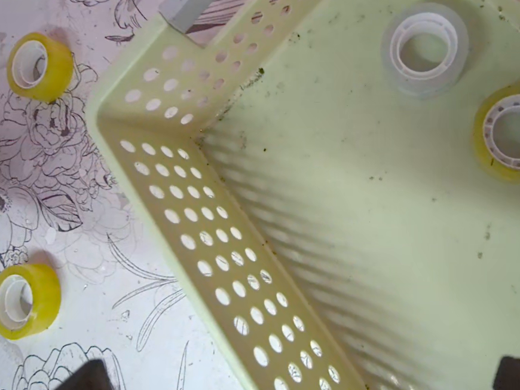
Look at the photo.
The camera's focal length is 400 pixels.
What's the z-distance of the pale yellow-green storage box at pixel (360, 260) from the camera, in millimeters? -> 236 millimeters
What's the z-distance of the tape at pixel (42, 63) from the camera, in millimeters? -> 334 millimeters
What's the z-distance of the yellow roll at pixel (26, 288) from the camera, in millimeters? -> 310 millimeters
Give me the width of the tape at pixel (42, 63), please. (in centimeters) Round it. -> 5 centimeters
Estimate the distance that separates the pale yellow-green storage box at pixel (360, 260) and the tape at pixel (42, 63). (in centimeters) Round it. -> 30 centimeters
